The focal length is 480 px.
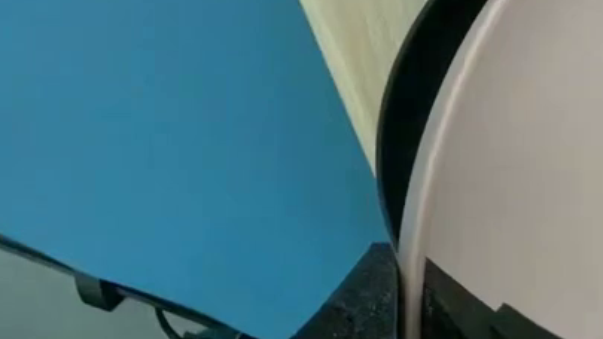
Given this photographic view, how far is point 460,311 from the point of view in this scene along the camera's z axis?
0.229 feet

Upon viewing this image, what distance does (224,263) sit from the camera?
35.6cm

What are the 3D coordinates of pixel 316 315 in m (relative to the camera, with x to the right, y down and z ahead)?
(0.002, 0.022, 0.071)

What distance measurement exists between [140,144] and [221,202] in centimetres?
6.9

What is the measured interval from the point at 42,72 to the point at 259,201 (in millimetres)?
178

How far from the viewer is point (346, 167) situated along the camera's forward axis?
0.962 feet

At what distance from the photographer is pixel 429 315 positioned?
3.06 inches

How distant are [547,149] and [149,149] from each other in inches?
10.93

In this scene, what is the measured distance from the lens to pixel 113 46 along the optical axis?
1.059 feet

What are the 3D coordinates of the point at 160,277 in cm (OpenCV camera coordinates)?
(-10.9, 8.4, 38.5)

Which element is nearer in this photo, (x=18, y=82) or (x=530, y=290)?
(x=530, y=290)

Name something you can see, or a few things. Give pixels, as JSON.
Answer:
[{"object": "black plate", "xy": [408, 101]}]

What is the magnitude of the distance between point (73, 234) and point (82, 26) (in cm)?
16.9

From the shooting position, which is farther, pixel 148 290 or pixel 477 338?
pixel 148 290

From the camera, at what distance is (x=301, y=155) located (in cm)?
30.1

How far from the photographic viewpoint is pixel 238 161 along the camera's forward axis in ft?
1.047

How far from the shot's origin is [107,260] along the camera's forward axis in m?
0.399

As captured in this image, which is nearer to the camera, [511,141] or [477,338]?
[477,338]
